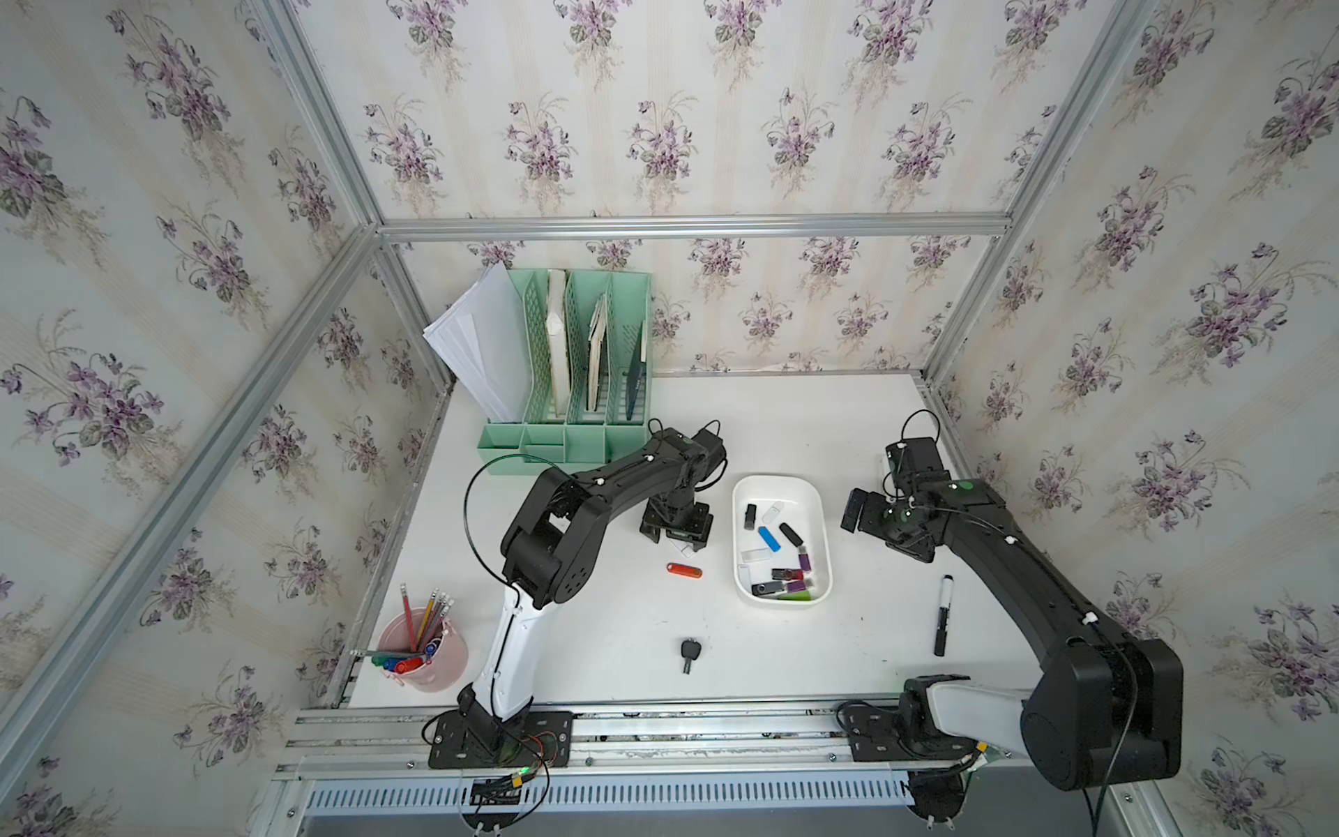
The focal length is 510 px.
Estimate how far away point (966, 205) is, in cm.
96.7
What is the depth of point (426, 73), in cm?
79.0
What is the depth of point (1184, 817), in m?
0.679
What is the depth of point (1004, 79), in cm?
81.5
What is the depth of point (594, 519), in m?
0.537
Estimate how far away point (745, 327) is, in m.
1.188
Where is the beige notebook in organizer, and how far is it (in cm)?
(596, 364), 104.4 cm
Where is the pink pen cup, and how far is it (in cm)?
(397, 643), 77.1 cm
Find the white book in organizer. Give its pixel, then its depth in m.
(556, 323), 0.941 m
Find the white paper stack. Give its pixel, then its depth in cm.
(482, 336), 96.5 cm
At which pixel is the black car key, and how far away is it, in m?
(690, 649), 0.798 m
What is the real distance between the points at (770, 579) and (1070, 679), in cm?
52.1
